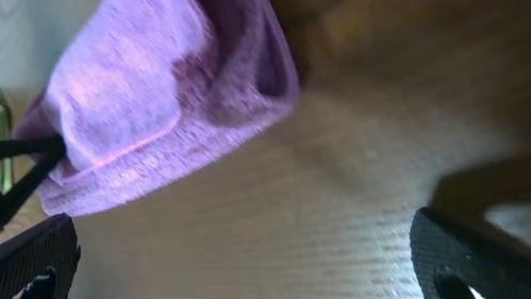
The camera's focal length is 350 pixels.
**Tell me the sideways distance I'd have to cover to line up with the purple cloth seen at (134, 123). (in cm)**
left: 5.5 cm

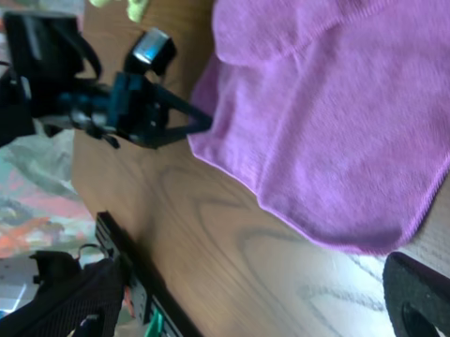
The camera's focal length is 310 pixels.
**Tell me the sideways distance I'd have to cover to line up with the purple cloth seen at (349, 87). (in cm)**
right: 8.1 cm

